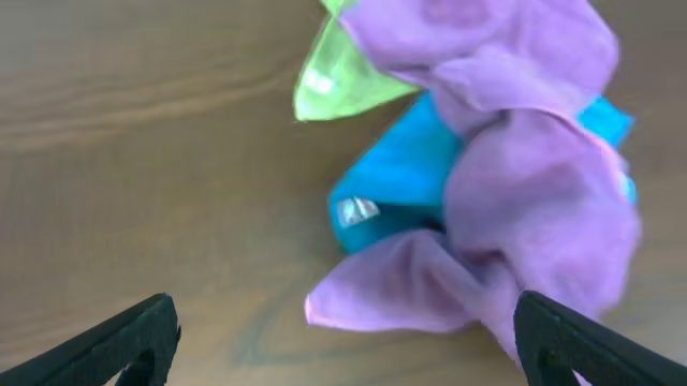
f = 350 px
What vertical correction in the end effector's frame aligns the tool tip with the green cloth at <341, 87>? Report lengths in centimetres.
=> 2.8 centimetres up
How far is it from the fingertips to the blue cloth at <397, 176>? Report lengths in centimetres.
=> Roughly 17.9 centimetres
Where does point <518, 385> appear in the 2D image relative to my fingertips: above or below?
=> Below
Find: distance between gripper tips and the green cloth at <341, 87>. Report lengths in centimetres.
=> Roughly 24.5 centimetres
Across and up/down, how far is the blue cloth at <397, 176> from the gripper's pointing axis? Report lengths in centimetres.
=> 4.2 centimetres right, 2.8 centimetres down
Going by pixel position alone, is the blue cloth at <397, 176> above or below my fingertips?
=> Above
